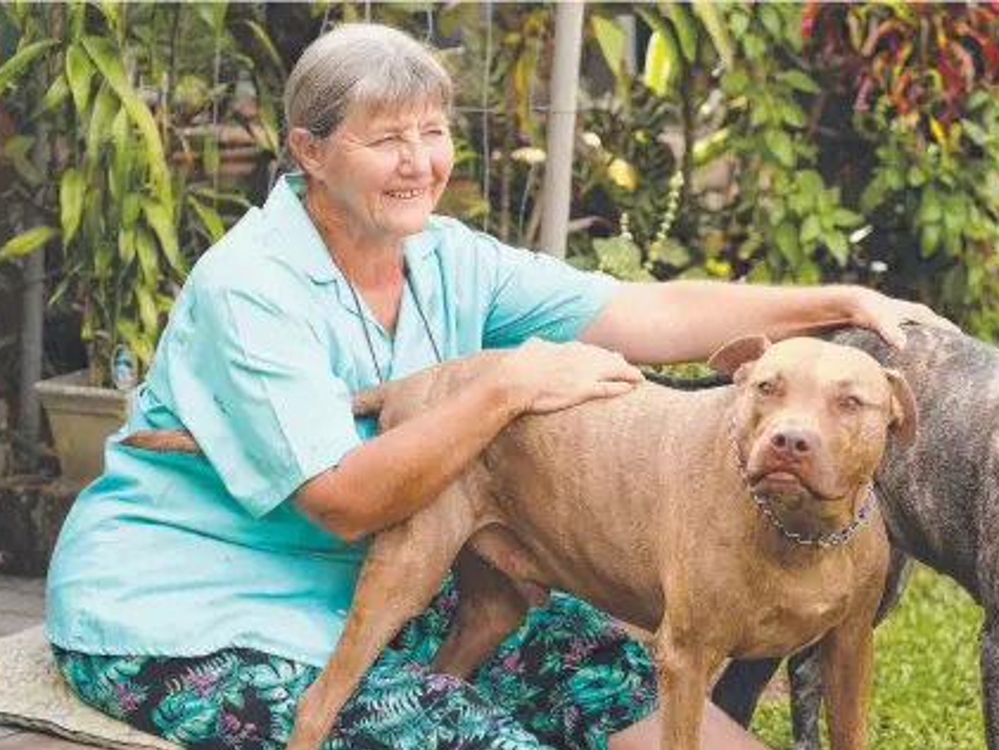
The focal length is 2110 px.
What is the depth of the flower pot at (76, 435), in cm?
588.7
